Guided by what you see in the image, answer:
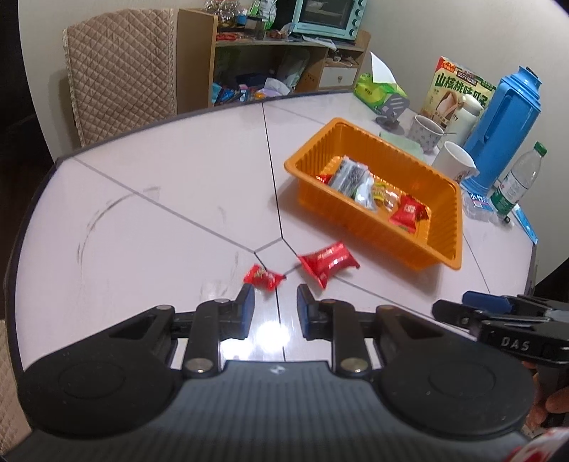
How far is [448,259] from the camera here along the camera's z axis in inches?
11.32

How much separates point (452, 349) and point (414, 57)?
4.703ft

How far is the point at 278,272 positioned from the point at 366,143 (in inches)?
11.67

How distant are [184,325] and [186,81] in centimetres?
125.4

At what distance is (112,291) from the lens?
0.258 meters

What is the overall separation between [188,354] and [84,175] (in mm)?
436

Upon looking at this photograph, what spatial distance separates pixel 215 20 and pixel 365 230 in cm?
84.3

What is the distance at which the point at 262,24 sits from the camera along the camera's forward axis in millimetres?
832

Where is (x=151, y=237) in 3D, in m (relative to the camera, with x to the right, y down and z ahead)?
(-0.161, 0.018, 0.313)

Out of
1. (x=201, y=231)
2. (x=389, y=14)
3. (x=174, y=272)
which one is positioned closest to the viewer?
(x=174, y=272)

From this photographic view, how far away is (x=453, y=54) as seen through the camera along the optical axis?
832mm

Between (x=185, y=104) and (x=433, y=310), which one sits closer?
(x=433, y=310)

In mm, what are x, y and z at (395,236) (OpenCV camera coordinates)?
(155, 16, 321)

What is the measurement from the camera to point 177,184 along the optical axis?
14.83 inches

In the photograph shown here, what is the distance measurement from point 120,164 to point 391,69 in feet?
4.440

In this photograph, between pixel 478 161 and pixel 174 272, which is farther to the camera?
pixel 478 161

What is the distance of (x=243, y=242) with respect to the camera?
33.5cm

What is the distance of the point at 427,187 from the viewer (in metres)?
0.433

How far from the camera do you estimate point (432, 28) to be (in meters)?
0.831

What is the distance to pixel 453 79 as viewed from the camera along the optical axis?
0.537 metres

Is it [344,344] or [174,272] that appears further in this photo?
[174,272]

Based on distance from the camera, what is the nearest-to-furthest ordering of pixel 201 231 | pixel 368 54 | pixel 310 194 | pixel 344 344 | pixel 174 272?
1. pixel 344 344
2. pixel 174 272
3. pixel 201 231
4. pixel 310 194
5. pixel 368 54

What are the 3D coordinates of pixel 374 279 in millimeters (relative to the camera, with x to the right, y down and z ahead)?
(130, 74, 333)
